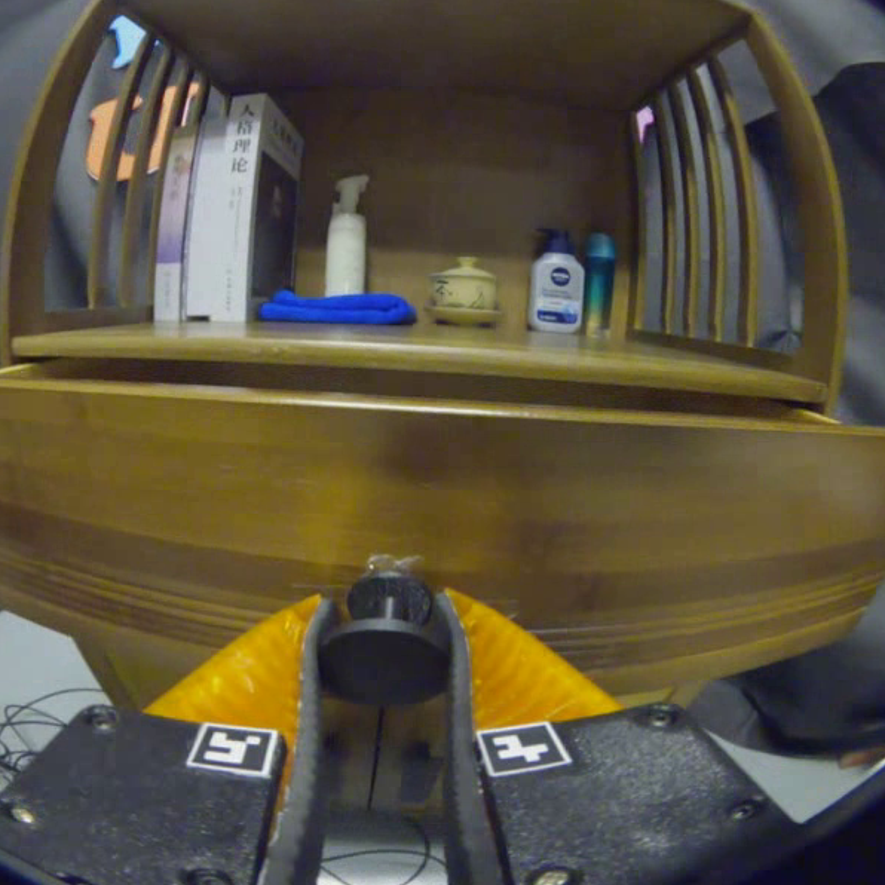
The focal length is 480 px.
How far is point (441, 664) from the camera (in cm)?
10.2
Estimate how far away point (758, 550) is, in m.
0.14
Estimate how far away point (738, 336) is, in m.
0.31
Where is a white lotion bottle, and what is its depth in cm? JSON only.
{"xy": [348, 223], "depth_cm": 50.1}
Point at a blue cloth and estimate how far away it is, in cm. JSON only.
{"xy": [373, 308], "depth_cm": 42.9}
